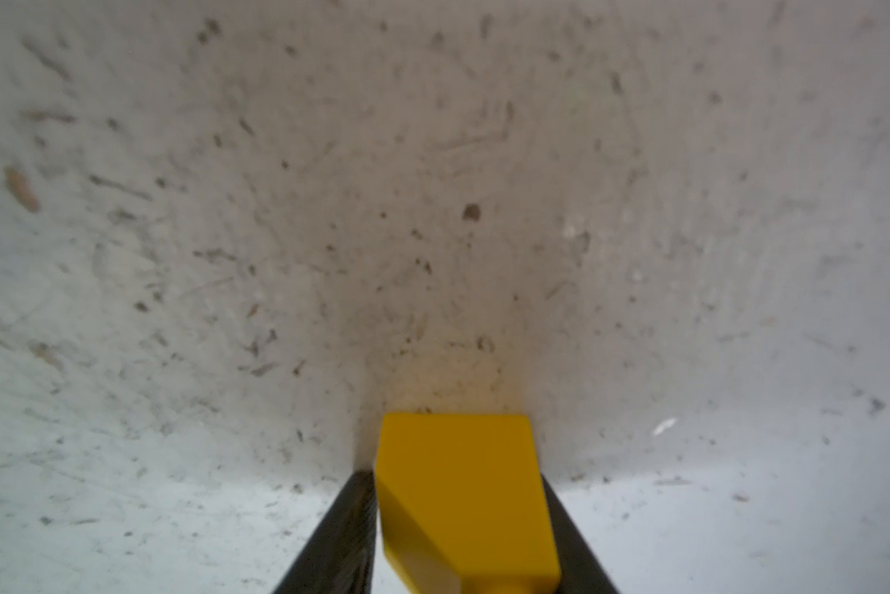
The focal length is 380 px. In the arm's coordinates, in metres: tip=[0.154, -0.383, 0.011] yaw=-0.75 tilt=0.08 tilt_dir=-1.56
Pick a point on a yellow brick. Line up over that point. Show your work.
Yellow brick: pixel (466, 505)
Spot straight below the gripper: (447, 489)
Error right in the image ≈ 0.002 m
Error up in the image ≈ 0.024 m, ignoring height (the point only appears below the landing spot because of the viewpoint)
Image right, in the arm's axes = (cos(yaw), sin(yaw)) = (cos(-0.75), sin(-0.75)) = (0.732, -0.682)
Image up, in the arm's axes = (-sin(yaw), cos(yaw)) = (0.682, 0.732)
Move = error right * image right + error up * image up = 0.002 * (0.732, -0.682) + 0.024 * (0.682, 0.732) = (0.018, 0.016) m
New position = tip + move = (0.154, -0.383) + (0.018, 0.016) = (0.172, -0.367) m
Distance to move = sqrt(0.018^2 + 0.016^2) = 0.024 m
Already lined up (within 0.02 m)? 0.024 >= 0.02, so no
